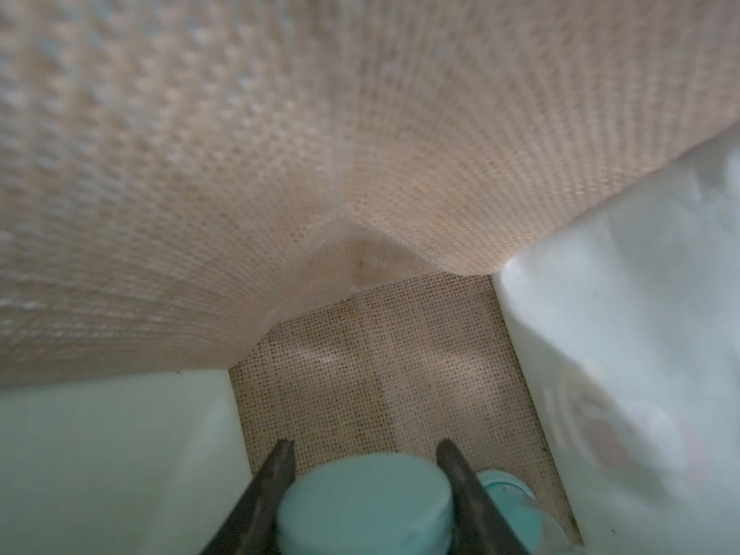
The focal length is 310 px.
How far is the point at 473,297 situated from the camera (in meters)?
0.183

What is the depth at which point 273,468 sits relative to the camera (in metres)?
0.078

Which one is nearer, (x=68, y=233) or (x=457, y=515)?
(x=68, y=233)

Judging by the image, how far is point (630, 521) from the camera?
125 millimetres

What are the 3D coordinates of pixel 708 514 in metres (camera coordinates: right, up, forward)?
(0.108, -0.071, 0.097)

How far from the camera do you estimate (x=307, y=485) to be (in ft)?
0.249

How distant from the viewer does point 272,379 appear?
170mm

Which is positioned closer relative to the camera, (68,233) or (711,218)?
(68,233)

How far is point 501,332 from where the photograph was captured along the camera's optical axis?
17.8 centimetres

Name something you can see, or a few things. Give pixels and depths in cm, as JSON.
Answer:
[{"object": "teal hourglass", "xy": [364, 502], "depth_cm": 7.0}]

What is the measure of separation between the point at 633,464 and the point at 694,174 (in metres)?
0.105

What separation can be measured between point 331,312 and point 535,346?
0.355ft

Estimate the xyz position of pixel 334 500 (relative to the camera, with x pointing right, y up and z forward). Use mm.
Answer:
(-8, -48, 71)

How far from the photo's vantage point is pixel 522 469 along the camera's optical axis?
0.535ft

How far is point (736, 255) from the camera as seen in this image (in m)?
0.070

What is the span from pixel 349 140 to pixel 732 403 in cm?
11.9

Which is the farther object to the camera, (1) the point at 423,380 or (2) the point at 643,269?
(1) the point at 423,380

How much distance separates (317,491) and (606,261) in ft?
0.359
